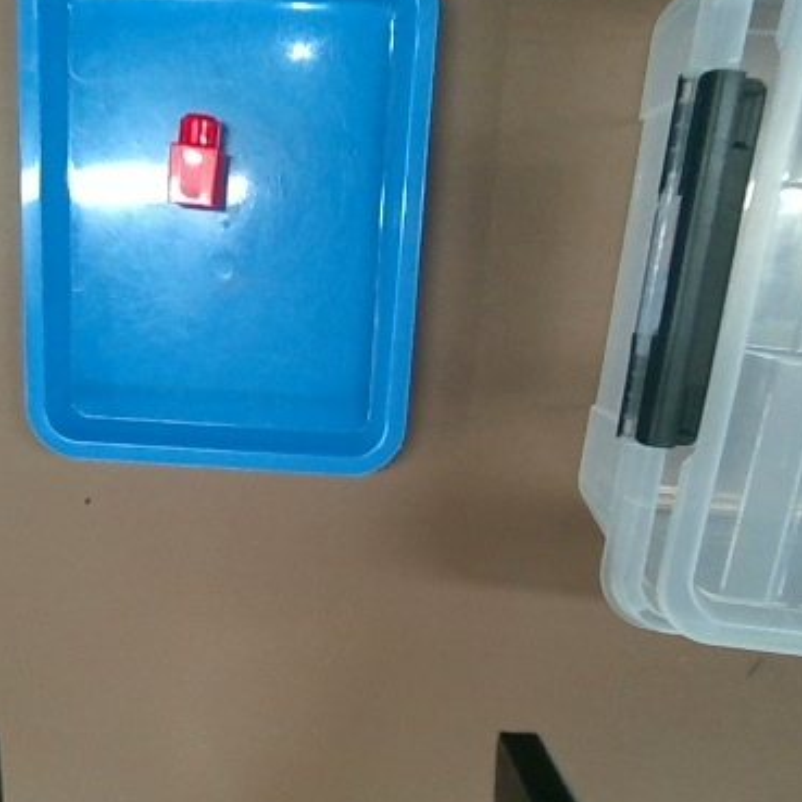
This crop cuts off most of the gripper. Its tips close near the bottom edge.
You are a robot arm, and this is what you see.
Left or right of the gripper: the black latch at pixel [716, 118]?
right

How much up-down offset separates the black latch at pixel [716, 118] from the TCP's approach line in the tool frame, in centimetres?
20.3 cm up

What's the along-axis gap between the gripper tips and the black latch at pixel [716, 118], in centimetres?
24.5 cm

